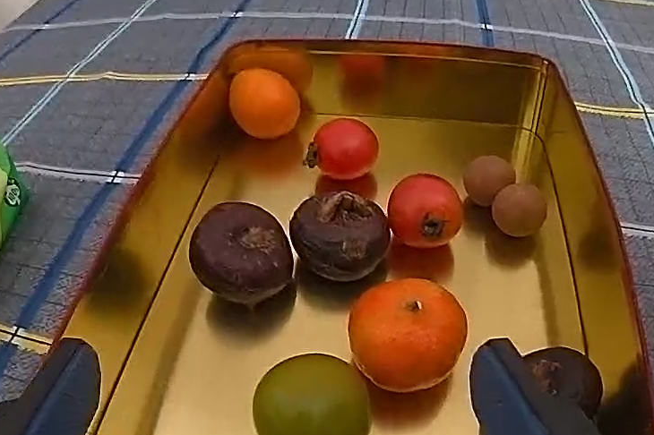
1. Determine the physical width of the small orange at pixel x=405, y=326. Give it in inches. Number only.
1.5
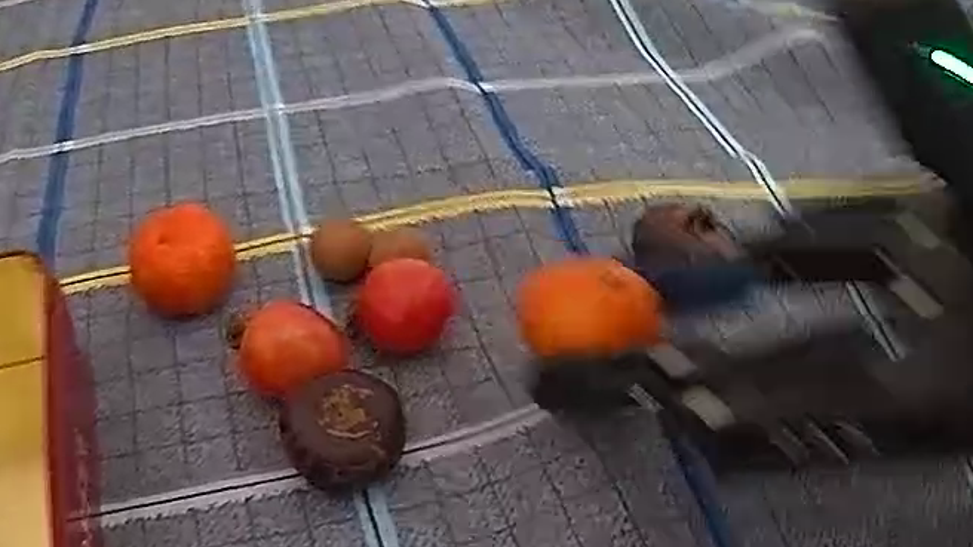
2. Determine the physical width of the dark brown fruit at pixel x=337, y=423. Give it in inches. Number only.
1.4
